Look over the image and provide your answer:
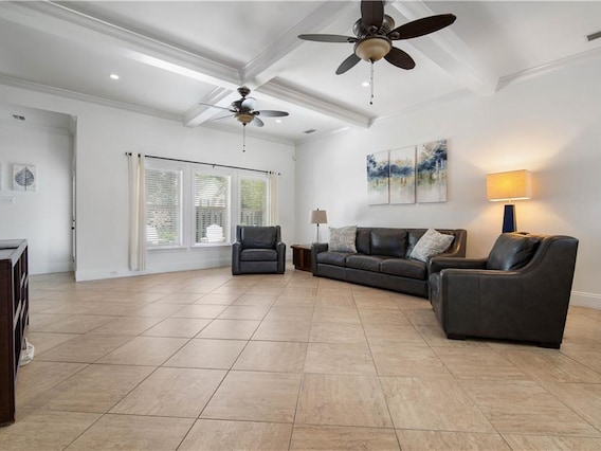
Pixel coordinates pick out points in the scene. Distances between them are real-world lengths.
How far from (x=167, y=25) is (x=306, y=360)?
11.6 feet

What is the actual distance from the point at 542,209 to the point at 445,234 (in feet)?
3.90

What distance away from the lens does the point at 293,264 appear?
21.5 feet

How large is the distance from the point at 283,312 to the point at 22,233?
5798 millimetres

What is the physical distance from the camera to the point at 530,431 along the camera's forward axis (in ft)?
4.63

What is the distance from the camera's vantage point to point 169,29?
3.16m

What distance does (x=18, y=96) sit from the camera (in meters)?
4.48

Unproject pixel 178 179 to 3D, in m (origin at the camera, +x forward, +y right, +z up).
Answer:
(6.08, -2.51, 0.95)

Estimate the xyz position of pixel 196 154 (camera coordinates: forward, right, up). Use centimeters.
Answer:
(625, -220, 151)

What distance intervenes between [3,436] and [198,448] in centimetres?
95

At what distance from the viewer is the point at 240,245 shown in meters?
5.71

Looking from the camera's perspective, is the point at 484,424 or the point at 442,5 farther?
the point at 442,5

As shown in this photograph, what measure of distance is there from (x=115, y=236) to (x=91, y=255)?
48 cm

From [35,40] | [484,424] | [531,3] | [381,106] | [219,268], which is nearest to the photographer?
[484,424]

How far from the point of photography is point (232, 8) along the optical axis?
9.28 feet

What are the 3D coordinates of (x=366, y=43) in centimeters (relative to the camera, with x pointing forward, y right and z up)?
(253, 57, 157)

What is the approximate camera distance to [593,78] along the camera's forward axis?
3.44m

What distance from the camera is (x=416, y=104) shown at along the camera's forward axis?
16.5ft

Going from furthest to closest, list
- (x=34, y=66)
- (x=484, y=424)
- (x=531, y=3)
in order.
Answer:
(x=34, y=66)
(x=531, y=3)
(x=484, y=424)

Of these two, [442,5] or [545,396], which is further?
[442,5]

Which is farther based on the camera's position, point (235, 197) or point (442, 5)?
point (235, 197)

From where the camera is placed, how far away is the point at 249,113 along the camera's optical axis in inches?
168

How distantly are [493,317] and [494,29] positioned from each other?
2949 millimetres
